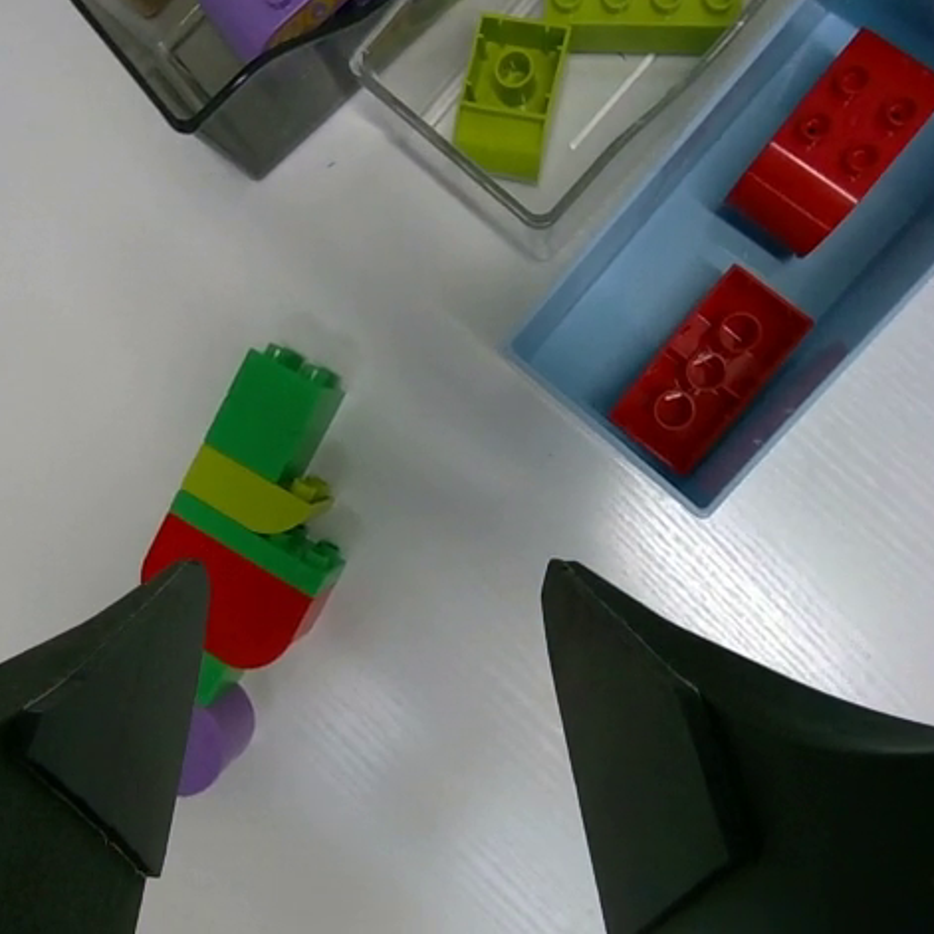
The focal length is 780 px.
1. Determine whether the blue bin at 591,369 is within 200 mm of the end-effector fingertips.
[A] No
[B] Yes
B
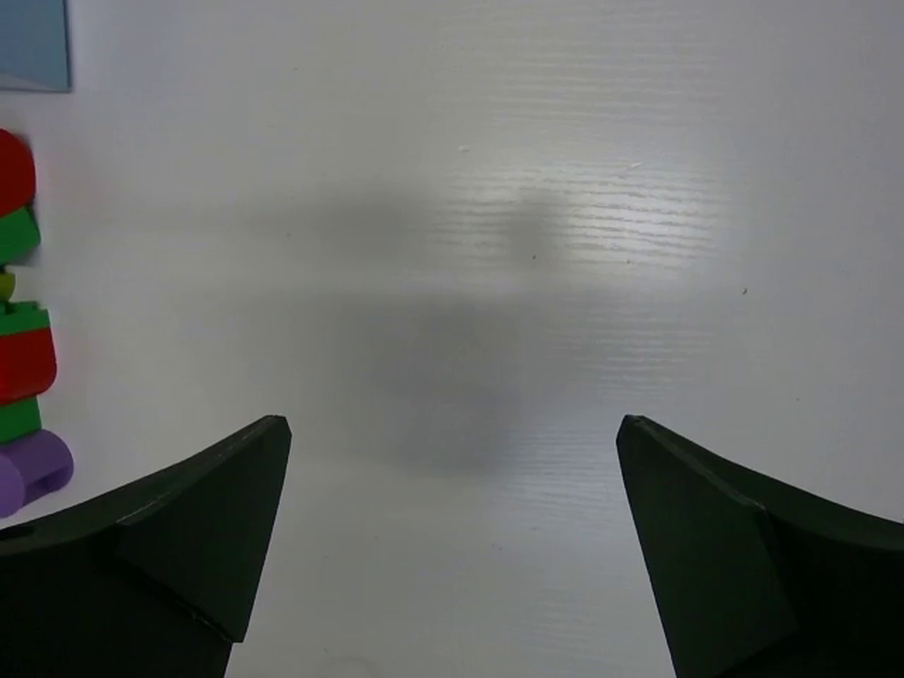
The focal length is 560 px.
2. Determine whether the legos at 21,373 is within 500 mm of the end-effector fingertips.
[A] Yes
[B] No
A
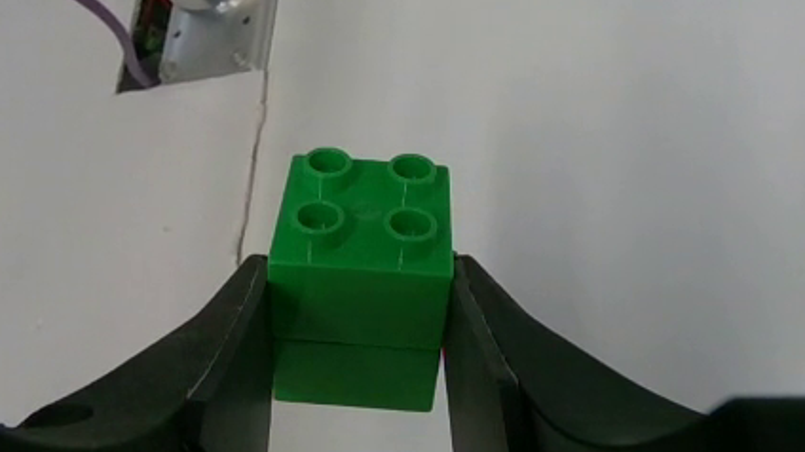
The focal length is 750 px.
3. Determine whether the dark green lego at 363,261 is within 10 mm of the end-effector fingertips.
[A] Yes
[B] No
B
